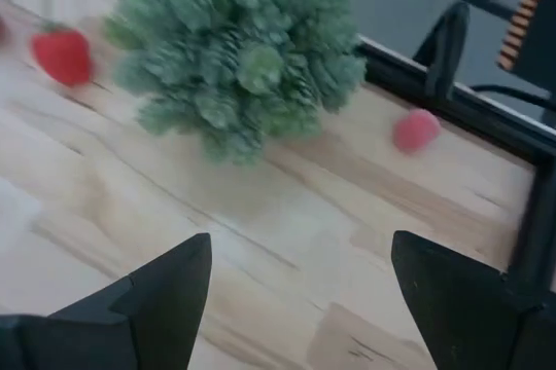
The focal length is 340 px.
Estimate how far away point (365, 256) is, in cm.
24.6
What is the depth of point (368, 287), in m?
0.239
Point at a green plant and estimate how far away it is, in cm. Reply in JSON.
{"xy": [239, 65], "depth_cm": 14.7}
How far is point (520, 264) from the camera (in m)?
0.242
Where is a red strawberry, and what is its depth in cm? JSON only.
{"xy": [60, 45], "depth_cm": 25.3}
